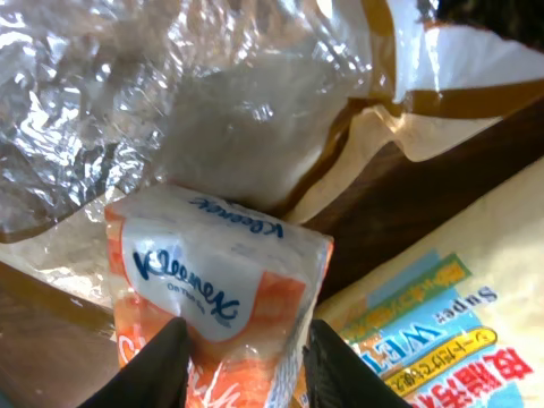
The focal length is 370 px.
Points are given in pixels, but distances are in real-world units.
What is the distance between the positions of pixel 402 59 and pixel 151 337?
0.091 metres

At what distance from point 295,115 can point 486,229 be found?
5.0 cm

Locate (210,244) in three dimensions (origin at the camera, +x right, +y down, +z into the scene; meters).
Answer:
(-0.014, 0.009, 0.084)

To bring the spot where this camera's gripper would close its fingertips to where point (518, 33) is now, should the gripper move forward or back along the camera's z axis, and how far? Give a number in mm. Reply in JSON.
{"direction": "back", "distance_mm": 20}

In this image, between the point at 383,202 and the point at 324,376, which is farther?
the point at 383,202

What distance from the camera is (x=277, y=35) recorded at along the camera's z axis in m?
0.088

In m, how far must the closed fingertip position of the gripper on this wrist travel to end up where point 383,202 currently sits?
0.051

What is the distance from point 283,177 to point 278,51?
0.108 feet

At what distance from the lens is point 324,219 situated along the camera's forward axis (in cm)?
11.0

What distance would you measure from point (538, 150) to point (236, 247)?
6.9 centimetres

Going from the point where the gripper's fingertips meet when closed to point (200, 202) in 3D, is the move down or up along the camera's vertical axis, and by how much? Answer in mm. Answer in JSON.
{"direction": "up", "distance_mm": 35}

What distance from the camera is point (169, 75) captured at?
0.100 metres

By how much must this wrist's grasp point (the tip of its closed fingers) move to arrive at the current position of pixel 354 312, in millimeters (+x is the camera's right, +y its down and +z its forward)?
(29, -5, 7)

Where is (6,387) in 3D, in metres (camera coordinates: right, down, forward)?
(-0.238, 0.165, 0.311)

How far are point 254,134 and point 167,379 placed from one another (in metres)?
0.064

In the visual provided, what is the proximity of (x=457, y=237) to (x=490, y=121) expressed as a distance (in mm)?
26

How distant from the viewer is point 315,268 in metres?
0.085

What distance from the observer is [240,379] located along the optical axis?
0.279 feet

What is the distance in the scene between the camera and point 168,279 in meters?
0.087

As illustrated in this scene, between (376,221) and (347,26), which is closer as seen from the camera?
(347,26)

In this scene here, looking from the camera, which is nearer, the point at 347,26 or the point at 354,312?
the point at 347,26

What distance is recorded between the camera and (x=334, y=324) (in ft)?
0.346

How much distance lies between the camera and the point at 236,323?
0.083m

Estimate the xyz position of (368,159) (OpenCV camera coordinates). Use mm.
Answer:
(25, -12, 97)

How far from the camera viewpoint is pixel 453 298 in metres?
0.086
